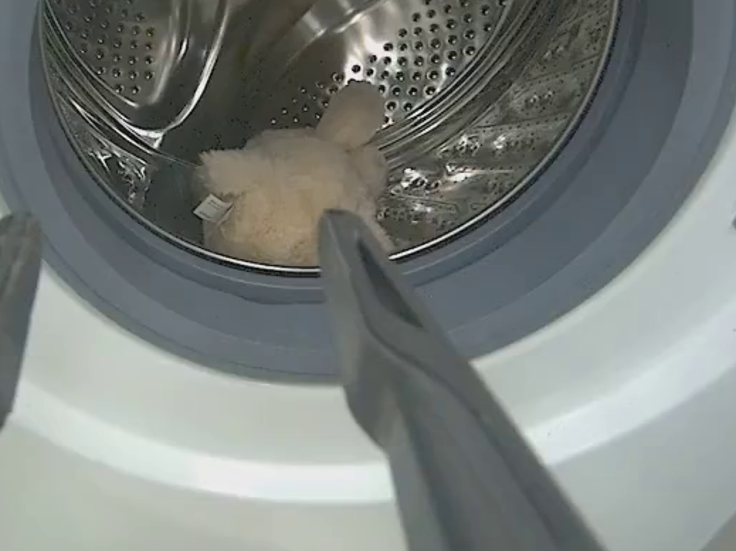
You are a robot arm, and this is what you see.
From the viewpoint of this photo, the spot at [570, 378] is 435 millimetres away.
The real-world distance between the spot at [107, 439] and the spot at [607, 475] is approximately 295 millimetres.
The distance of the spot at [410, 30] from the spot at [4, 537] is about 575 millimetres.
The spot at [410, 30] is at a depth of 704 millimetres.
